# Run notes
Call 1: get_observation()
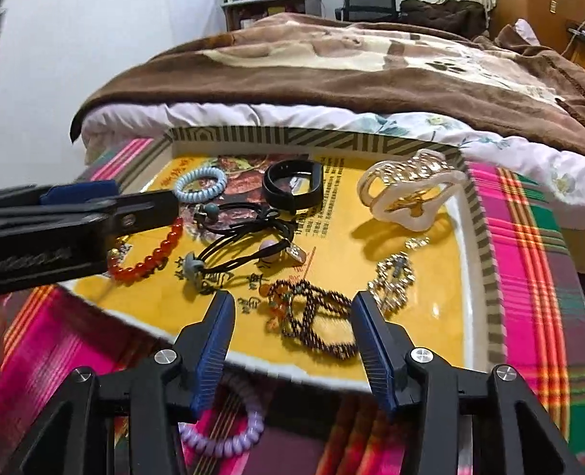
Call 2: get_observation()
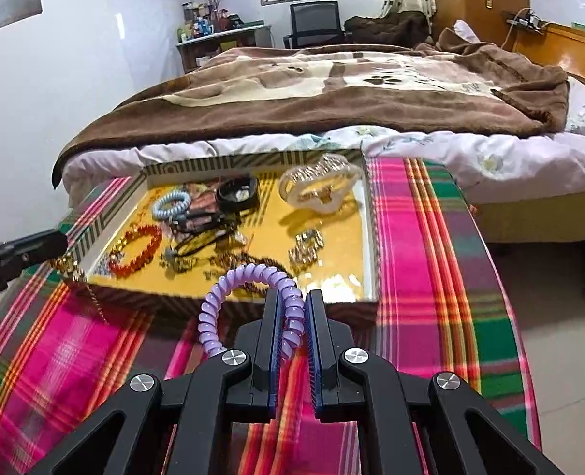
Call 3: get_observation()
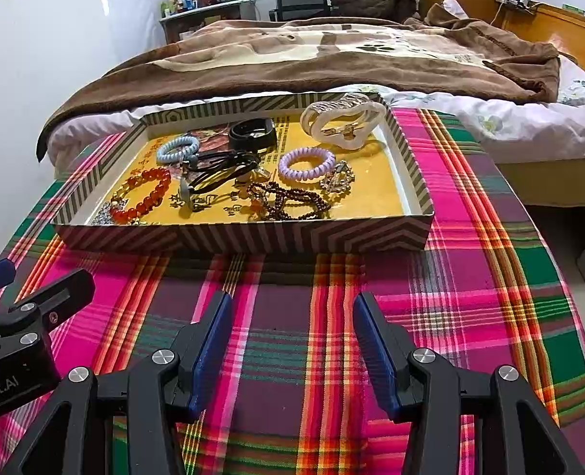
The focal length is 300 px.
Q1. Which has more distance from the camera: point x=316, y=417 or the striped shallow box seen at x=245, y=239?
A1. the striped shallow box seen at x=245, y=239

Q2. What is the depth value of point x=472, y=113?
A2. 500 mm

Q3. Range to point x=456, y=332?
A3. 156 mm

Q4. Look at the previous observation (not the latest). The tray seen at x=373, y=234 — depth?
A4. 255 mm

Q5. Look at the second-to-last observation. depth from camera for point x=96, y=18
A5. 1151 mm

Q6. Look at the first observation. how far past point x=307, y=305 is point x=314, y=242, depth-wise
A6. 44 mm

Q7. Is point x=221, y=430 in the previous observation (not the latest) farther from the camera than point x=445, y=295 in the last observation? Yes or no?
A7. no

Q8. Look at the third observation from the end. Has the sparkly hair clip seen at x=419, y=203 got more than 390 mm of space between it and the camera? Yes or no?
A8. no

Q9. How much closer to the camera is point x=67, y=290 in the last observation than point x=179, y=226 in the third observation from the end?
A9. 127 mm

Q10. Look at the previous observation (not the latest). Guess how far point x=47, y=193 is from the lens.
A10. 1110 mm

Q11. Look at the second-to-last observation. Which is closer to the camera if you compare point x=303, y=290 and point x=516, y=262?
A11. point x=303, y=290

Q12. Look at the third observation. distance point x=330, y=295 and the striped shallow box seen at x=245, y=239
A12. 68 mm

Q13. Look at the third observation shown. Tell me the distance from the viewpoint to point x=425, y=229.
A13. 185 mm

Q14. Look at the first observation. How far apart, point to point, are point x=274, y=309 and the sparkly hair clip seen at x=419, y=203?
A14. 139 mm

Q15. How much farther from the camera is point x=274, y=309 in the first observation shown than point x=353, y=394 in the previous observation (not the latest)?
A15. 114 mm

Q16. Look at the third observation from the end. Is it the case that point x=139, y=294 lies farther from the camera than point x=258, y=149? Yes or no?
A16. no

